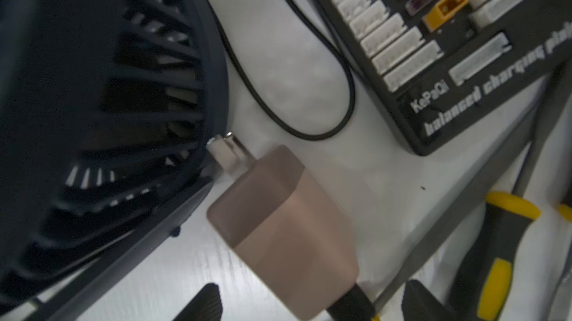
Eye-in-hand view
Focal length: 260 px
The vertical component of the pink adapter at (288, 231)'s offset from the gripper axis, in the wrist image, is 3.1 cm up.
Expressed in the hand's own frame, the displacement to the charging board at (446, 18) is 4.6 cm right, 8.5 cm up and 3.8 cm forward.
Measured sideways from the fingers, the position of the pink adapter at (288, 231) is 0.7 cm left.
